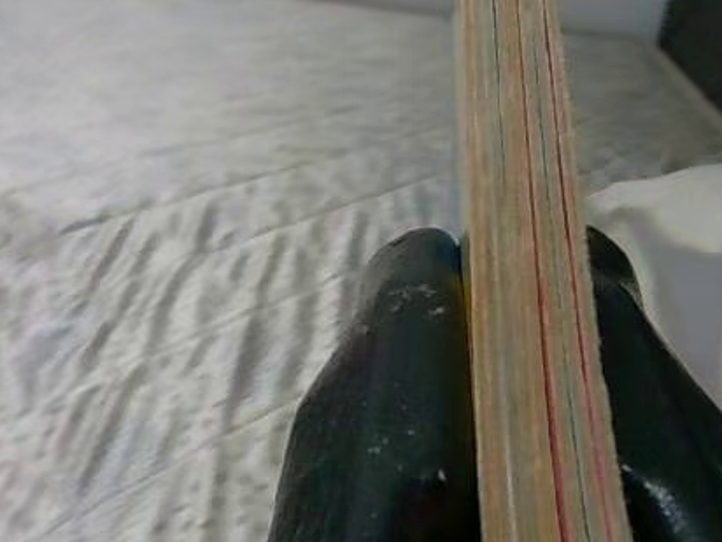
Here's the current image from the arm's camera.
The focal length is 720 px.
(1) How far do you reckon pixel x=477, y=339 is from pixel x=438, y=300, in inches? Just the number.
Solution: 0.3
(2) How far do you reckon pixel x=375, y=193 is from pixel x=2, y=418, in inches? Just the number.
Solution: 16.4
(3) How far do you reckon pixel x=188, y=151 is from pixel x=223, y=365, in inches? Just the number.
Solution: 13.6
(4) Which one is closer up, pixel x=438, y=300 or pixel x=375, y=193?
Solution: pixel x=438, y=300
(5) Which of these is closer to the viewer: pixel x=2, y=418 or pixel x=477, y=339?
Solution: pixel x=477, y=339
